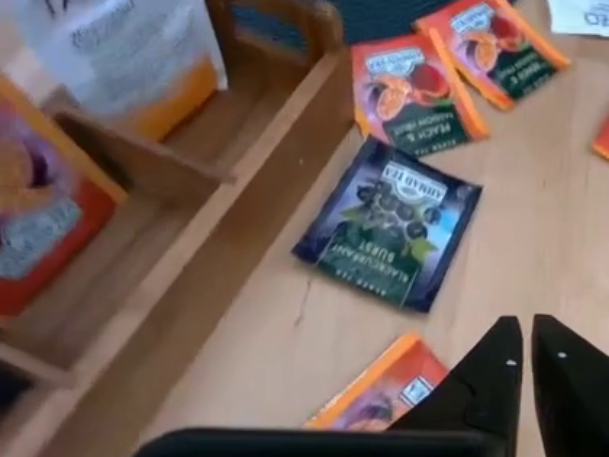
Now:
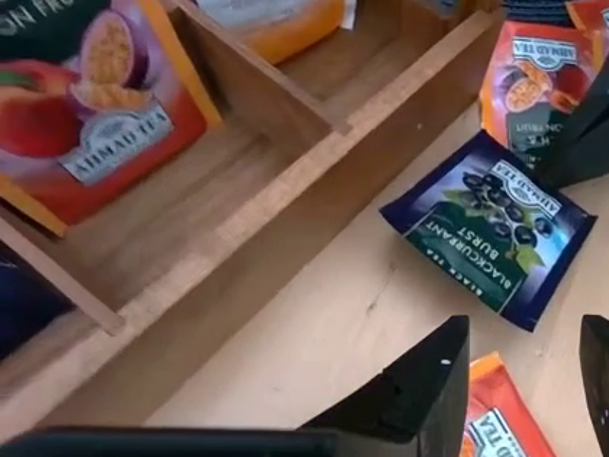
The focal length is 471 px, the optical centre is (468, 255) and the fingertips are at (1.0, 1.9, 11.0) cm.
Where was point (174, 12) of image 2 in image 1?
[59, 118]
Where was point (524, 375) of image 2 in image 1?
[439, 343]
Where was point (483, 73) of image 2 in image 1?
[351, 98]
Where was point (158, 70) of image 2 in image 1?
[57, 167]
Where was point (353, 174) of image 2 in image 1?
[250, 215]
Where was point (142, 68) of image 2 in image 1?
[42, 169]
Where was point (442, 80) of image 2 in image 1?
[310, 118]
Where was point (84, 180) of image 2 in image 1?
[14, 275]
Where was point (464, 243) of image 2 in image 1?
[365, 256]
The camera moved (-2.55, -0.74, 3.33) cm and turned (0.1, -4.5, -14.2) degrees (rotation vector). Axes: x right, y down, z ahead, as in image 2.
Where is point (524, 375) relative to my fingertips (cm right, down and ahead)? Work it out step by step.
Match in image 1: (439, 343)
Lens distortion: small
With the camera's turn undone = (439, 343) rotated by (-0.1, 4.5, 14.2) degrees = (455, 338)
Parallax in x = 455 - 524 = -69 px
Pixels from centre = 455 - 468 = -13 px
Depth = (focal length * move right - pixels from centre * move ahead) / parallax = (471 * (-2.55) - (-13) * 3.33) / (-69) = (-1201.05 - (-43.29)) / (-69) = -1157.76 / (-69) = 16.8 cm
Right of the camera = (x - centre x) * depth / focal length = (524 - 468) * 16.8 / 471 = 2.0 cm
Down from the camera = (y - centre y) * depth / focal length = (375 - 255) * 16.8 / 471 = 4.3 cm
From the fingertips = (right, down, depth) - fingertips = (2.0, 4.3, 16.8) - (1.0, 1.9, 11.0) = (1.0, 2.4, 5.8) cm
Would closing now pinch that exact spot? no
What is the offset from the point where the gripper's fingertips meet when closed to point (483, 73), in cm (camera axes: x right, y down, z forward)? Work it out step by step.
Match in image 1: (351, 98)
Lens distortion: small
With the camera's turn undone = (351, 98) rotated by (-0.1, 4.5, 14.2) degrees = (430, 82)
Parallax in x = 430 - 483 = -53 px
Pixels from centre = 430 - 468 = -38 px
Depth = (focal length * move right - pixels from centre * move ahead) / parallax = (471 * (-2.55) - (-38) * 3.33) / (-53) = (-1201.05 - (-126.54)) / (-53) = -1074.51 / (-53) = 20.3 cm
Right of the camera = (x - centre x) * depth / focal length = (483 - 468) * 20.3 / 471 = 0.6 cm
Down from the camera = (y - centre y) * depth / focal length = (73 - 255) * 20.3 / 471 = -7.8 cm
From the fingertips = (right, down, depth) - fingertips = (0.6, -7.8, 20.3) - (1.0, 1.9, 11.0) = (-0.4, -9.7, 9.3) cm
Would closing now pinch that exact spot? no
